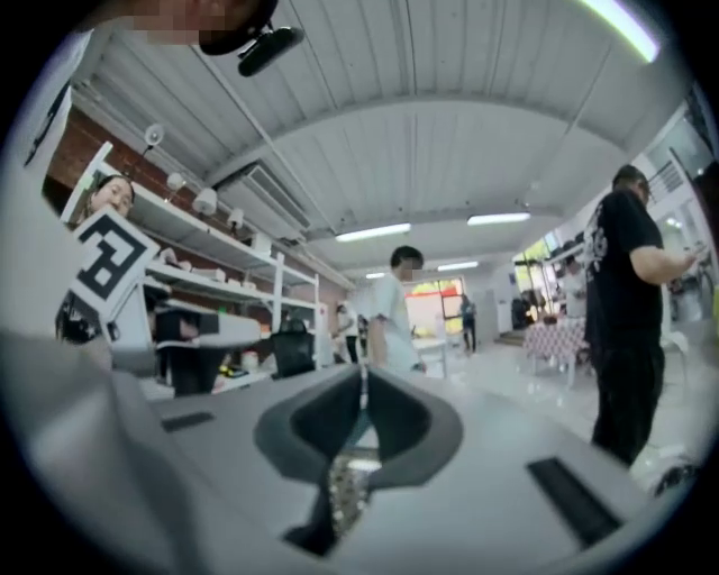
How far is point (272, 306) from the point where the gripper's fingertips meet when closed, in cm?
211.7

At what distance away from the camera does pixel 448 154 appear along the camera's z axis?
163.8 centimetres

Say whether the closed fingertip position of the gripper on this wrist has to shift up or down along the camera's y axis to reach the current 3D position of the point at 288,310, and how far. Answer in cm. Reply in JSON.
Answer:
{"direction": "down", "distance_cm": 48.4}

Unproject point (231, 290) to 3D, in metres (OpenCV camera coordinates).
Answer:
(-1.186, 0.079, 1.270)

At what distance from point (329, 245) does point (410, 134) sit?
110.99 inches

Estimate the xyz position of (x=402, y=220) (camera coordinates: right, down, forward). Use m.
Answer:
(0.681, -1.096, 2.884)

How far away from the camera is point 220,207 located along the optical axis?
1650mm

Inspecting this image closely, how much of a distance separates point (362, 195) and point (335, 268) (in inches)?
116.85

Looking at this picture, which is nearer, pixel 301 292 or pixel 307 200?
pixel 307 200

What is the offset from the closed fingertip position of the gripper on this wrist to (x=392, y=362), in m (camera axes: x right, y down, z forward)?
(0.164, 0.405, 0.783)

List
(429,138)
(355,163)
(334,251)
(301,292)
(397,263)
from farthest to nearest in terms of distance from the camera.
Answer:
1. (334,251)
2. (301,292)
3. (355,163)
4. (429,138)
5. (397,263)

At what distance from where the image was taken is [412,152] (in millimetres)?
1657

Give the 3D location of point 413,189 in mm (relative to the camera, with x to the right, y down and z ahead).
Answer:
(729, -1374, 2264)

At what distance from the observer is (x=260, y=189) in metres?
1.629

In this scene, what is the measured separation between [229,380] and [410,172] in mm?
3051

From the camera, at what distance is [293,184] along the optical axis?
2.014 meters

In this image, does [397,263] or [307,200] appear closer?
[397,263]

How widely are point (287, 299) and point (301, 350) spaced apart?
2.327 feet

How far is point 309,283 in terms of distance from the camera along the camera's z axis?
2868 mm

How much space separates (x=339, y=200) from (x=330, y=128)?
1261 millimetres

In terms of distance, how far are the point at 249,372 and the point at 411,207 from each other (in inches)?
126.44

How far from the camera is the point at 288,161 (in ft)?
5.402

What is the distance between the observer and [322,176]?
1963 millimetres

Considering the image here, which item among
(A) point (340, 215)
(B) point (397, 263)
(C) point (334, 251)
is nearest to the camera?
(B) point (397, 263)

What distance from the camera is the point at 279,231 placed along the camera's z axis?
8.276ft

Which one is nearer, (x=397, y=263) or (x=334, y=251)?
(x=397, y=263)

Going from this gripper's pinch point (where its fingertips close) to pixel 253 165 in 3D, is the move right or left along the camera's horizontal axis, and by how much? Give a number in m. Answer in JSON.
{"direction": "left", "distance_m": 1.220}
